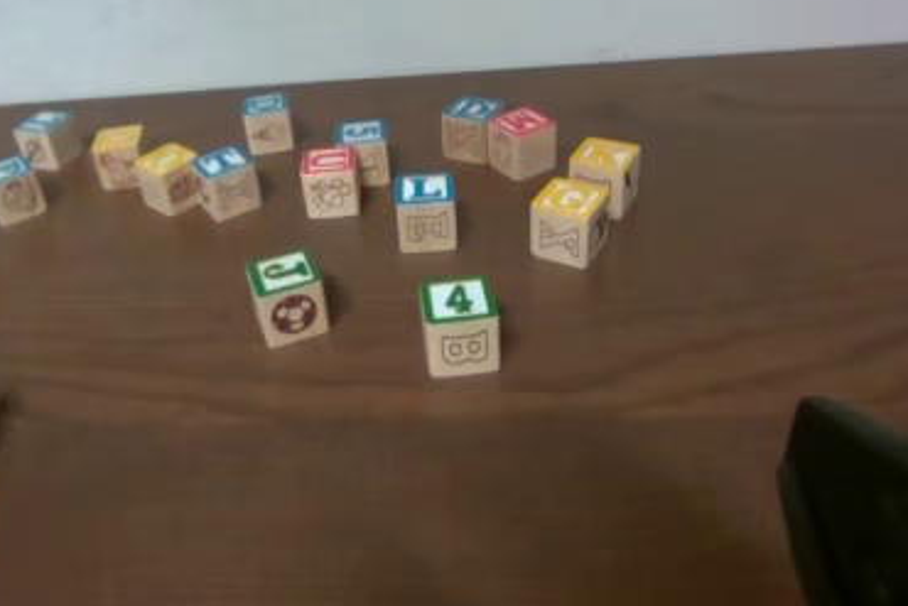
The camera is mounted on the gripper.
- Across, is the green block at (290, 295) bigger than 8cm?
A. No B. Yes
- A. No
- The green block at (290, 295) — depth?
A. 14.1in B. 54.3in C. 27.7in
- A. 14.1in
